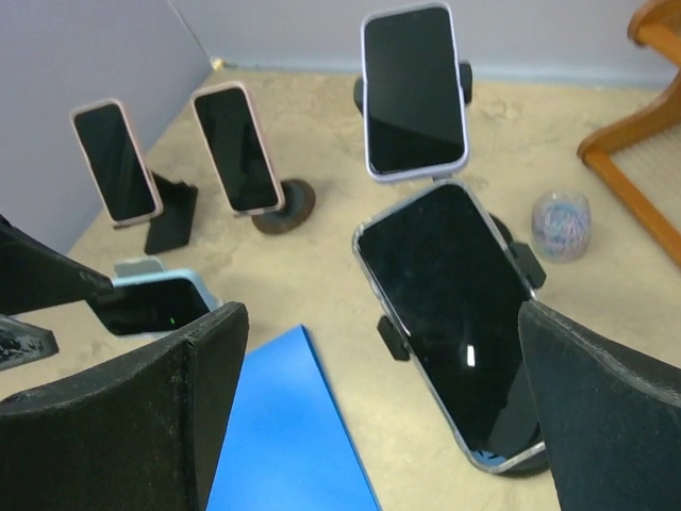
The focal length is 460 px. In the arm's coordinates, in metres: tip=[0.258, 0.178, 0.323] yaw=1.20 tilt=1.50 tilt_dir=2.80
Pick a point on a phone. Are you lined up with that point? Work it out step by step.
Phone: at (414, 111)
Going straight down, the gripper lands at: (446, 412)
Offset right in the picture ≈ -0.004 m
Offset up in the picture ≈ 0.215 m
Picture right, in the arm's axes = (cos(yaw), sin(yaw)) = (cos(1.20), sin(1.20)) = (0.362, 0.932)
Picture up, in the arm's axes = (-sin(yaw), cos(yaw)) = (-0.932, 0.362)
Move = offset right · picture right + offset up · picture up = -0.004 · (0.362, 0.932) + 0.215 · (-0.932, 0.362) = (-0.202, 0.074) m
New position = tip + move = (0.258, 0.178) + (-0.202, 0.074) = (0.056, 0.252) m
Length of the move = √((-0.202)² + 0.074²) = 0.215 m
Lined up (within 0.02 m)? 0.215 ≥ 0.02, so no
